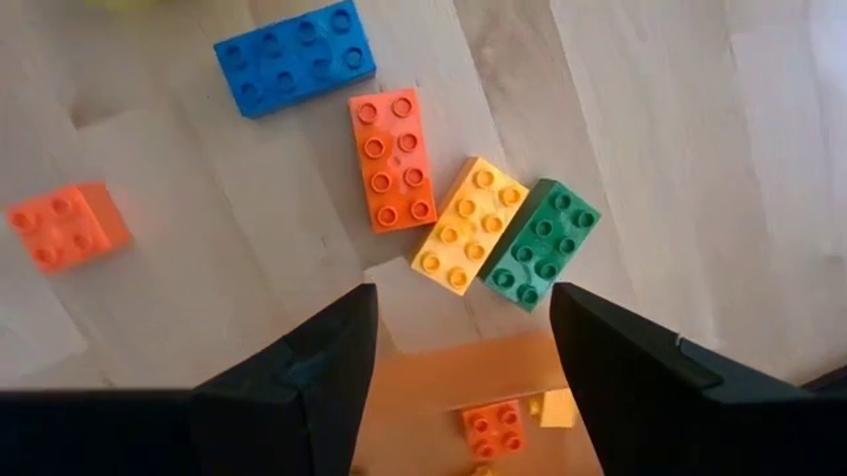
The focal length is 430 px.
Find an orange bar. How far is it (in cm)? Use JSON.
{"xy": [392, 158], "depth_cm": 20.0}
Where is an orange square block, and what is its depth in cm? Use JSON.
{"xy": [65, 226], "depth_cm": 18.5}
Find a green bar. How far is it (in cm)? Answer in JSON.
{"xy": [537, 243], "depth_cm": 21.9}
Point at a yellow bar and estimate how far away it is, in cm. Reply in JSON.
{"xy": [469, 226], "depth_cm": 21.1}
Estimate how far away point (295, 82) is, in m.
0.186
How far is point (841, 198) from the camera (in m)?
0.263
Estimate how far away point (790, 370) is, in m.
0.281
